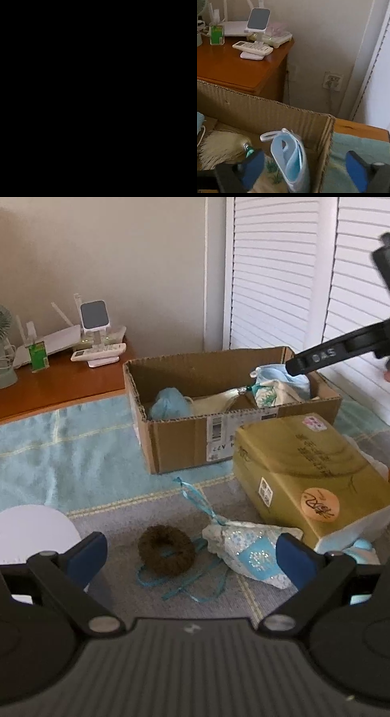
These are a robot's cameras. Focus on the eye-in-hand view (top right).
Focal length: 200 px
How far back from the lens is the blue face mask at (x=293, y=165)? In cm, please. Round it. 18 cm
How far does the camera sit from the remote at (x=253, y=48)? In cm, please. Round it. 57 cm
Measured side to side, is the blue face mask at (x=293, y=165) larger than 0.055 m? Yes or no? no
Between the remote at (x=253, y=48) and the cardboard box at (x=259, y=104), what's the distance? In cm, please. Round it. 39 cm
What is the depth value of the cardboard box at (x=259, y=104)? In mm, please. 240 mm
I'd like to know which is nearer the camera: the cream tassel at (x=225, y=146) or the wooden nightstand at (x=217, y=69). the cream tassel
